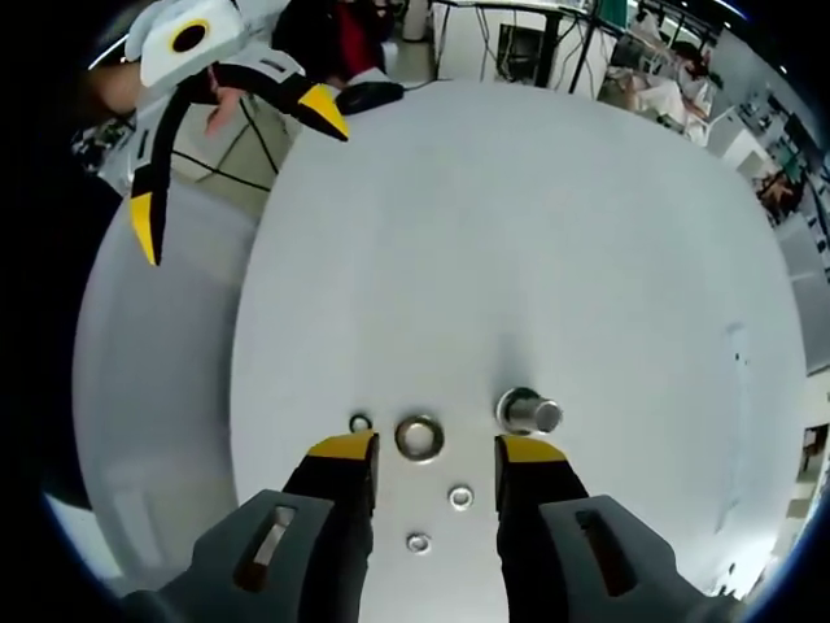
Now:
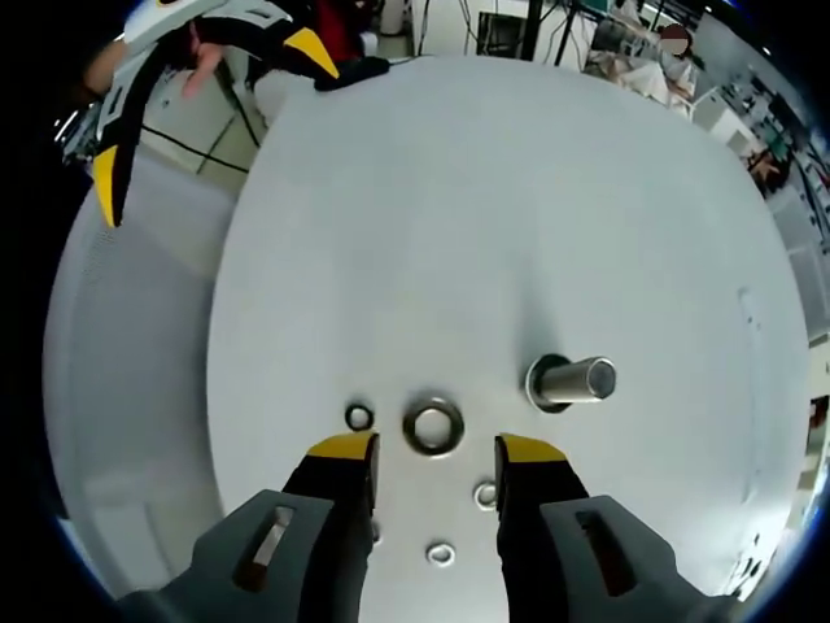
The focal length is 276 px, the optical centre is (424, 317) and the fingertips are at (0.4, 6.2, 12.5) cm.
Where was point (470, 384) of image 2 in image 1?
[451, 406]
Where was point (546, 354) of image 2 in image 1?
[518, 387]
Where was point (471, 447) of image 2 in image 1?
[449, 456]
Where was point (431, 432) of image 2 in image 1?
[416, 442]
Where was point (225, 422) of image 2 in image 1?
[245, 423]
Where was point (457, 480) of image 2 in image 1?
[435, 484]
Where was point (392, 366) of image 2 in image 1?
[389, 387]
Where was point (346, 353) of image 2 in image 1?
[352, 373]
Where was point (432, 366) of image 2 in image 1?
[422, 389]
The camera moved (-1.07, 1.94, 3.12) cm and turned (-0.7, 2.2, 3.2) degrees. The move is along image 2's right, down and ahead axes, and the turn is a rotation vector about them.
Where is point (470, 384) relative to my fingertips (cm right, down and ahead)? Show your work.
In image 1: (451, 406)
Lens distortion: small
Without the rotation = (451, 406) rotated by (0.7, -2.2, -3.2) degrees = (445, 401)
Parallax in x = 445 − 470 = -25 px
Pixels from centre = 445 − 424 = 21 px
Depth = (focal length × move right − pixels from centre × move ahead) / parallax = (276 × (-1.07) − 21 × 3.12) / (-25) = (-295.32 − 65.52) / (-25) = -360.84 / (-25) = 14.4 cm
Right of the camera = (x − centre x) × depth / focal length = (470 − 424) × 14.4 / 276 = 2.4 cm
Down from the camera = (y − centre y) × depth / focal length = (384 − 317) × 14.4 / 276 = 3.5 cm
From the fingertips = (right, down, depth) − fingertips = (2.4, 3.5, 14.4) − (0.4, 6.2, 12.5) = (2.0, -2.7, 1.9) cm
Would closing now pinch that exact spot? no
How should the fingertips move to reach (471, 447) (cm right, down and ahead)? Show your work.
In image 1: (449, 456)
Lens distortion: small
Without the rotation = (449, 456) rotated by (0.7, -2.2, -3.2) degrees = (446, 450)
Parallax in x = 446 − 471 = -25 px
Pixels from centre = 446 − 424 = 22 px
Depth = (focal length × move right − pixels from centre × move ahead) / parallax = (276 × (-1.07) − 22 × 3.12) / (-25) = (-295.32 − 68.64) / (-25) = -363.96 / (-25) = 14.6 cm
Right of the camera ≈ 2.7 cm
Down from the camera ≈ 7.5 cm
From the fingertips = (right, down, depth) − fingertips = (2.7, 7.5, 14.6) − (0.4, 6.2, 12.5) = (2.3, 1.3, 2.1) cm
Would closing now pinch that exact spot? no
